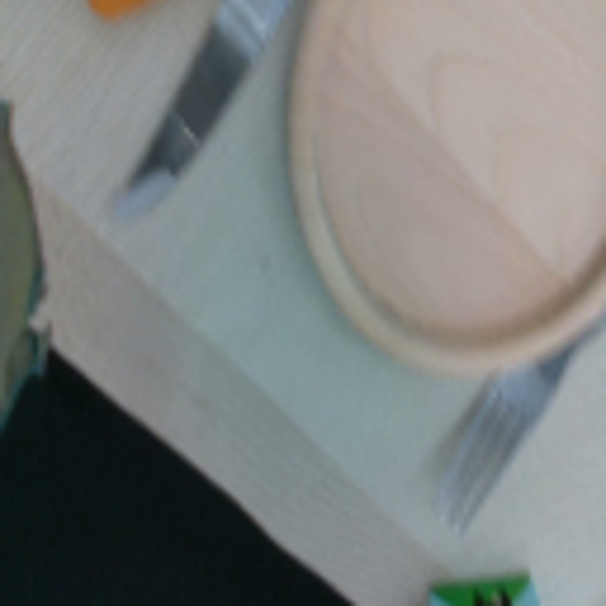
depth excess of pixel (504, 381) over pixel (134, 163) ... 4.4 cm
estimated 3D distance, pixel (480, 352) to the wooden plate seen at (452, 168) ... 5.6 cm
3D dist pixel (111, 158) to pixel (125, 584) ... 14.8 cm
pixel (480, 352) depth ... 22.3 cm
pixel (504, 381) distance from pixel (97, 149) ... 17.1 cm
